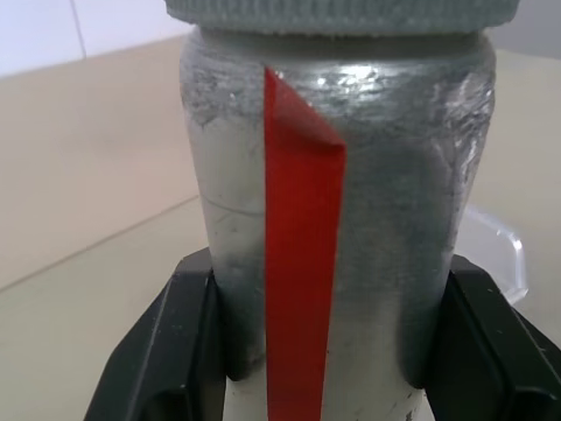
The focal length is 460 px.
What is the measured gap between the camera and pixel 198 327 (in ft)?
0.215

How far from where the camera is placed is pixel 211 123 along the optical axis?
0.200 feet

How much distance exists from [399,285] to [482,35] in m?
0.035

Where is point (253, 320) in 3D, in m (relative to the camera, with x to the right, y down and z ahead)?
(-0.004, 0.017, 0.070)

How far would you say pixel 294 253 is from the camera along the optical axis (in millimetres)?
61

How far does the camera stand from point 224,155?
0.061 m

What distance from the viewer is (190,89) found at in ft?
0.205

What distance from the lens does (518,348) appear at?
0.063m

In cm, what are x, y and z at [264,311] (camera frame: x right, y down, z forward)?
(-0.2, 1.5, 6.8)

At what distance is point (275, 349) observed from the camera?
70mm

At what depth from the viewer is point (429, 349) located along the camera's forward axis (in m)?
0.079

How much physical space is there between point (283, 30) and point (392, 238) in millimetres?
29

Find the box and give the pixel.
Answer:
(495,251)

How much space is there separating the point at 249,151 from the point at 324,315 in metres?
0.026

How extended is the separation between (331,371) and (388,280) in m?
0.018

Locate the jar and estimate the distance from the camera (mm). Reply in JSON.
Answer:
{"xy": [337, 232], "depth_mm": 59}
